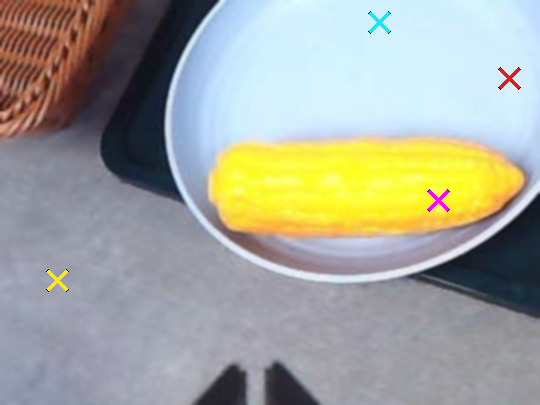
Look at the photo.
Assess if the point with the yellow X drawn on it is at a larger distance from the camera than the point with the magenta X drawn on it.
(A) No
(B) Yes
(B) Yes

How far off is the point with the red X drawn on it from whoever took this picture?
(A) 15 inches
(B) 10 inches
(A) 15 inches

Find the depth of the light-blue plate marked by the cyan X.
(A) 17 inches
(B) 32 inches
(A) 17 inches

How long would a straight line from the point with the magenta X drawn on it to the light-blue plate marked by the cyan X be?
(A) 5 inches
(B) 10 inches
(A) 5 inches

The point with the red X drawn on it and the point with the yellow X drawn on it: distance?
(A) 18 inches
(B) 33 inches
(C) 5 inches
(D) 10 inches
(D) 10 inches

